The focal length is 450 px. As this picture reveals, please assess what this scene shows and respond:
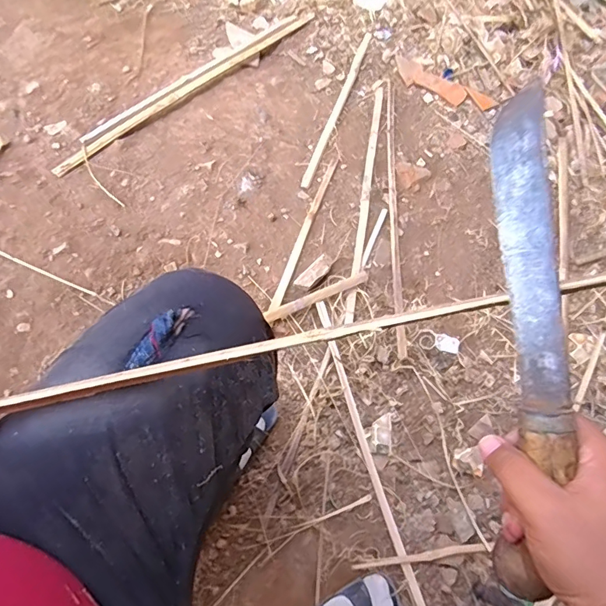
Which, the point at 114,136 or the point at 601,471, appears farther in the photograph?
the point at 114,136

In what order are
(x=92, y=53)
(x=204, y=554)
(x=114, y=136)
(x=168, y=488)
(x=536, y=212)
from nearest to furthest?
(x=536, y=212) < (x=168, y=488) < (x=204, y=554) < (x=114, y=136) < (x=92, y=53)

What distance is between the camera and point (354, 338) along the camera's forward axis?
840 mm

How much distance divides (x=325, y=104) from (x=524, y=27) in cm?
67.6

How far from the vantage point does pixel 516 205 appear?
0.306 meters

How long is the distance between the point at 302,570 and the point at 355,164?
88.0 cm

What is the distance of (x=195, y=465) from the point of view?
1.258 ft

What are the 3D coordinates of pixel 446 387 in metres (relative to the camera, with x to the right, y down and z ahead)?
(0.274, 0.161, 0.864)

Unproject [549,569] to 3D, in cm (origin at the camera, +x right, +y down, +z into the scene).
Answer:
(13.4, 14.5, 24.5)

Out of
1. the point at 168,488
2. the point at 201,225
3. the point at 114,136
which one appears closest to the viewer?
the point at 168,488

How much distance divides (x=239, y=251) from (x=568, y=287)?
740 mm

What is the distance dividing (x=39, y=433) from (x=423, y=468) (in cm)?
61.1

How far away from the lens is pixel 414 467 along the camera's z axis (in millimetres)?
770

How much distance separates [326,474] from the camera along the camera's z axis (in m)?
0.747

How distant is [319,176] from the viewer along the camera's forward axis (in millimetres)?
1096

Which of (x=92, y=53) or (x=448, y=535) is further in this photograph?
(x=92, y=53)

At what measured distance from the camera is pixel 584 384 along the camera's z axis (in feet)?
2.844

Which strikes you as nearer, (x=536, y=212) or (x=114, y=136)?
(x=536, y=212)

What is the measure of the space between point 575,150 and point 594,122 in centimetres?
12.1

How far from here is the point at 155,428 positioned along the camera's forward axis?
0.367 metres

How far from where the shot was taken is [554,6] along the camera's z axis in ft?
4.679

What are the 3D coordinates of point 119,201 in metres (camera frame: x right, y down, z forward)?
(-0.413, -0.229, 1.017)

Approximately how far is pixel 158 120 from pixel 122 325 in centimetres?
92.4
